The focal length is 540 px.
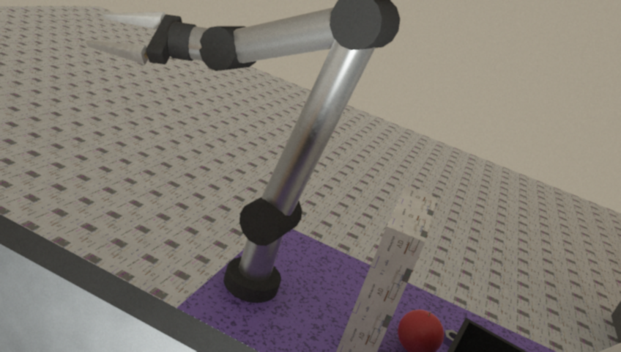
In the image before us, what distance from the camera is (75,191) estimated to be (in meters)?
2.58

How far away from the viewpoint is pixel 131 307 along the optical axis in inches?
10.92

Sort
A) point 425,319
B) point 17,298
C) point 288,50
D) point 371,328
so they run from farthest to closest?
point 425,319
point 288,50
point 371,328
point 17,298

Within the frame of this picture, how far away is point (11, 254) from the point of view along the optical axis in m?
0.29

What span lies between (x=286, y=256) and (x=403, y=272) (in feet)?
1.44

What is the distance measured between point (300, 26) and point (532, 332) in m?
2.31

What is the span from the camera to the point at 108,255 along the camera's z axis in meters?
2.22

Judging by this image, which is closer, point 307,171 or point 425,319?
point 307,171

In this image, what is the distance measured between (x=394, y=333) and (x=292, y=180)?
36.7 cm

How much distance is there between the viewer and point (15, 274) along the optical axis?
0.29 m

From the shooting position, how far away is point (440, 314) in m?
1.13

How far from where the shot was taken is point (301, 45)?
86.8cm

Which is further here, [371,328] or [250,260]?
[250,260]

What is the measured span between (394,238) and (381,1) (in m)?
0.34

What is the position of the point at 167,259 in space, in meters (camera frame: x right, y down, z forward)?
(-0.608, 0.356, 2.308)

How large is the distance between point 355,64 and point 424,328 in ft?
1.55

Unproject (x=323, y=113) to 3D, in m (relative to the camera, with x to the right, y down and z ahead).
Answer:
(0.020, -0.097, 0.842)

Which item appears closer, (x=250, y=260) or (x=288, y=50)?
(x=288, y=50)

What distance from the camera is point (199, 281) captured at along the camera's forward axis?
7.356 feet

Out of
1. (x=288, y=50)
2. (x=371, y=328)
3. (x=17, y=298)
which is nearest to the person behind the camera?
(x=17, y=298)

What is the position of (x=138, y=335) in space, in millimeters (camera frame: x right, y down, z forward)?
(-87, 80, 274)

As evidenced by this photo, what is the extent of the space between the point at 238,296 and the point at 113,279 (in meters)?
0.70

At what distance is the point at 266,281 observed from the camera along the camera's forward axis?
0.99 m
